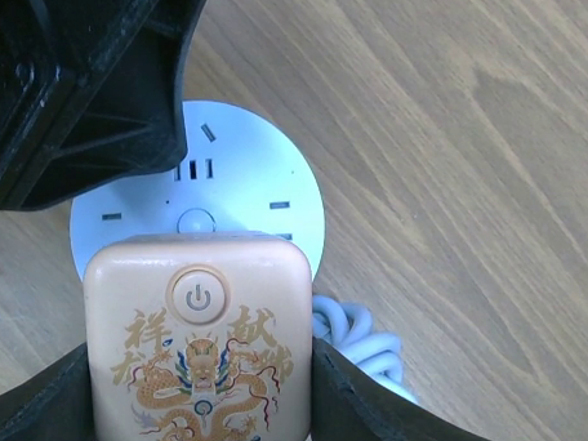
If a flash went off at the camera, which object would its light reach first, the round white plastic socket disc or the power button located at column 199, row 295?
The power button.
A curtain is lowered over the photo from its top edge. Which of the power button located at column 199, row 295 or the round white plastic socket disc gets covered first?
The round white plastic socket disc.
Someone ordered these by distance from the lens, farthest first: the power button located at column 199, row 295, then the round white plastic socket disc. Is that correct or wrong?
Wrong.
